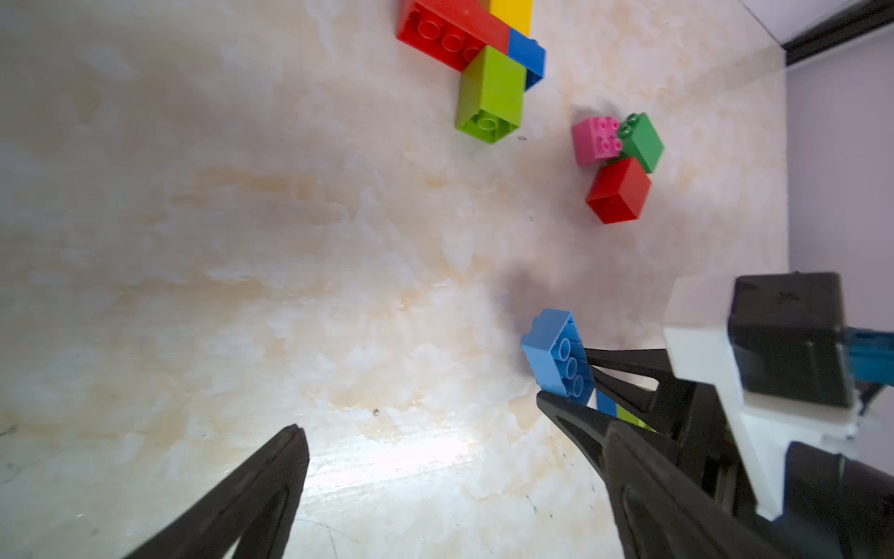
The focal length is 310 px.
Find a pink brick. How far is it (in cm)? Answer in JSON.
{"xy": [597, 142], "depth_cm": 25.5}
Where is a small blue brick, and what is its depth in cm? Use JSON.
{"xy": [526, 51], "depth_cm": 20.3}
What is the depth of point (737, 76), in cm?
42.9
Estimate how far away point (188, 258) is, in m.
0.142
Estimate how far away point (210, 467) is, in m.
0.144
